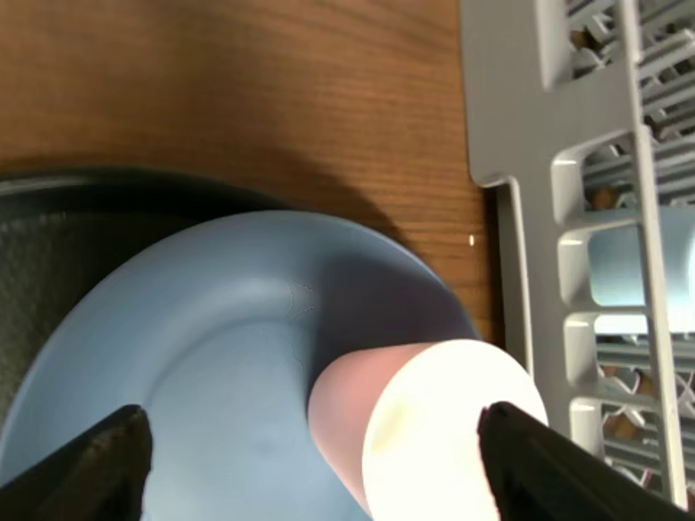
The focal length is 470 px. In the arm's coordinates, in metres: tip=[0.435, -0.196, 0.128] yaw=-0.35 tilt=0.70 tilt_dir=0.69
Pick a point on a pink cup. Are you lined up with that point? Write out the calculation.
Pink cup: pixel (403, 397)
Where the gripper would land, going straight down: (203, 369)
Gap right in the image ≈ 0.050 m
Gap up in the image ≈ -0.002 m
Image right, in the arm's axes = (cos(yaw), sin(yaw)) = (cos(-0.35), sin(-0.35)) = (0.939, -0.343)
Image up, in the arm's axes = (-sin(yaw), cos(yaw)) = (0.343, 0.939)
Move = gap right × image right + gap up × image up = 0.050 × (0.939, -0.343) + (-0.002) × (0.343, 0.939) = (0.046, -0.019) m
Goal = tip + move = (0.435, -0.196) + (0.046, -0.019) = (0.481, -0.215) m
Length of the move = √(0.046² + (-0.019)²) = 0.050 m
Lined up (within 0.02 m)? 0.050 ≥ 0.02, so no
